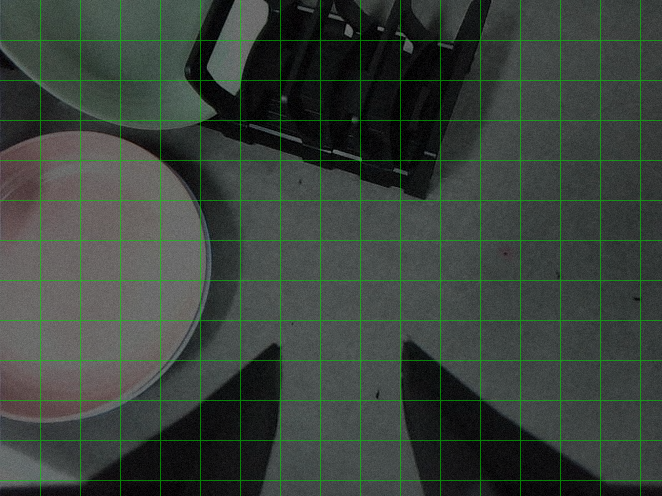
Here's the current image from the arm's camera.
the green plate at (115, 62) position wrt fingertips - 6.0 inches to the left, 2.9 inches up, 9.4 inches forward.
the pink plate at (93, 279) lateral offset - 7.2 inches to the left.
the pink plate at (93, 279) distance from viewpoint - 13.7 inches.
